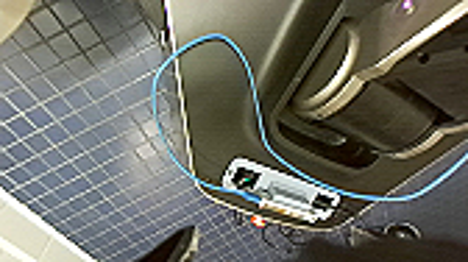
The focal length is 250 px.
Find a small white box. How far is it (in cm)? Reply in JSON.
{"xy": [282, 190], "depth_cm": 38.8}
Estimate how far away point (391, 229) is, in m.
1.060
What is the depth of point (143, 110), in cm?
62.7
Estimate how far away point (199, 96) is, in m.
0.312
